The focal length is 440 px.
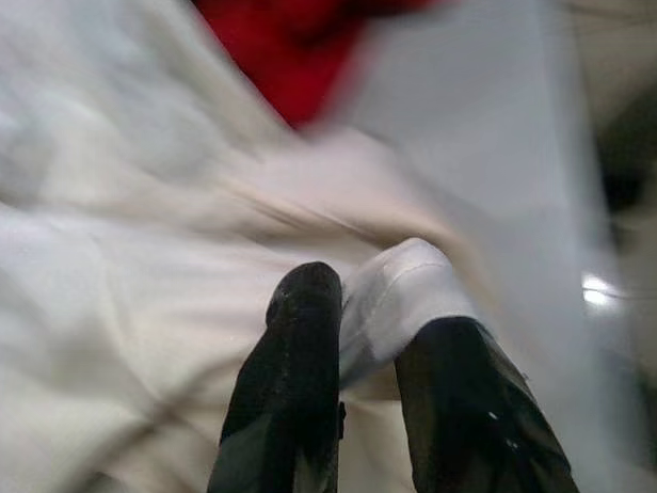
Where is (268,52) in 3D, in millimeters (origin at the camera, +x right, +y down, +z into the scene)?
(-26, -81, 182)

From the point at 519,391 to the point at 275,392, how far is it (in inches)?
1.37

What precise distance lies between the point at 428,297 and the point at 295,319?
2.2 centimetres

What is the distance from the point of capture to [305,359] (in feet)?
0.21

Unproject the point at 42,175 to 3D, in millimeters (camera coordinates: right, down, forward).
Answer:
(-121, -30, 181)

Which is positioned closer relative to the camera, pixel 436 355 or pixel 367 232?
pixel 436 355

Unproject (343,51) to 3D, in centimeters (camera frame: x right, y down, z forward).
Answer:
(0.7, -8.9, 19.8)

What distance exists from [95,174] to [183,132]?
4.1 centimetres

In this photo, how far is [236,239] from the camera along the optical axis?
0.16 m

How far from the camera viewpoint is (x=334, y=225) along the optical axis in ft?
0.49

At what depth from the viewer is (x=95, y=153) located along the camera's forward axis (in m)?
0.18

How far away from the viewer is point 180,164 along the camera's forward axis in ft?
0.59

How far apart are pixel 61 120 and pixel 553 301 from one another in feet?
0.70

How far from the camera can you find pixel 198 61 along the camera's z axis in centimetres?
17.6

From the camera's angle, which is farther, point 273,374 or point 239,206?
point 239,206

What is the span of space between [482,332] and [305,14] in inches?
6.43

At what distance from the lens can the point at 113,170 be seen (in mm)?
180

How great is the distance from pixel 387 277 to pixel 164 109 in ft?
0.47

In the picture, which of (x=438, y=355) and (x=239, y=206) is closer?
(x=438, y=355)

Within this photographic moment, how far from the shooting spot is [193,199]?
0.17 m

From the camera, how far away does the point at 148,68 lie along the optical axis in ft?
0.60
